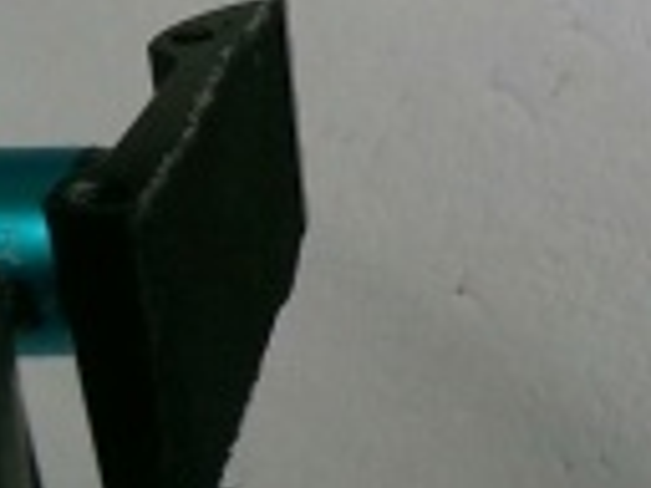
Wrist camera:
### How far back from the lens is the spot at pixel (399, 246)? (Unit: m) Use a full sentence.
The distance from the camera to the spot at pixel (399, 246) is 0.185 metres.

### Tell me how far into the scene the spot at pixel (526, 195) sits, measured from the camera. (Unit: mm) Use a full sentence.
Looking through the camera, the spot at pixel (526, 195) is about 185 millimetres away.

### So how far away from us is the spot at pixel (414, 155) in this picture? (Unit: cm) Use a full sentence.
From the lens, the spot at pixel (414, 155) is about 19.1 centimetres away.

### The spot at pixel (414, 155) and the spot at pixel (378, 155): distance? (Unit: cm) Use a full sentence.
The segment joining the spot at pixel (414, 155) and the spot at pixel (378, 155) has a length of 0.6 centimetres.

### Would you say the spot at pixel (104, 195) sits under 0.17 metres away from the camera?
yes

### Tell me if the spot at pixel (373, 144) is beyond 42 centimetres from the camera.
no

